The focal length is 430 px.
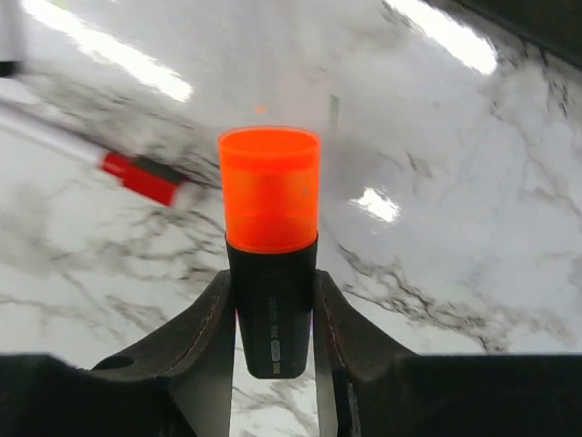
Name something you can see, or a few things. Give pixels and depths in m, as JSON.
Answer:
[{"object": "black highlighter", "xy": [272, 326], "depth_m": 0.134}]

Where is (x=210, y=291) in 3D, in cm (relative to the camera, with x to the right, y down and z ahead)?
(-2.3, 2.1, 12.1)

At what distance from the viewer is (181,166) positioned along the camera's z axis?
0.181 metres

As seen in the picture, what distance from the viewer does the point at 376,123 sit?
16.5 cm

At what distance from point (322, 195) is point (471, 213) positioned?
0.208ft

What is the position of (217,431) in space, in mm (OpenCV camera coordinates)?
(-17, 48, 94)

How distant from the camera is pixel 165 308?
0.216 meters

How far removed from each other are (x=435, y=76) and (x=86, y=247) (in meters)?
0.172

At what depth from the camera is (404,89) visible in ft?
0.519

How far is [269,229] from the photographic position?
10.8 cm

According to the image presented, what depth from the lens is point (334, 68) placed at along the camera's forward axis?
0.157 metres

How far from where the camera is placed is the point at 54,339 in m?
0.234

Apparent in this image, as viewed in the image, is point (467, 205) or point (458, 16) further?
point (467, 205)

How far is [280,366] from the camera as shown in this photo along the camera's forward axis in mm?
152

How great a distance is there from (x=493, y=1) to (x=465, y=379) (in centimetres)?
13.0

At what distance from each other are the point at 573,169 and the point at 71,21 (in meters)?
0.202

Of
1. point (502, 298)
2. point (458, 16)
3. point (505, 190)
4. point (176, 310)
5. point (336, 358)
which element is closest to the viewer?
point (336, 358)

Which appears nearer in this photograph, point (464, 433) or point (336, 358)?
point (464, 433)
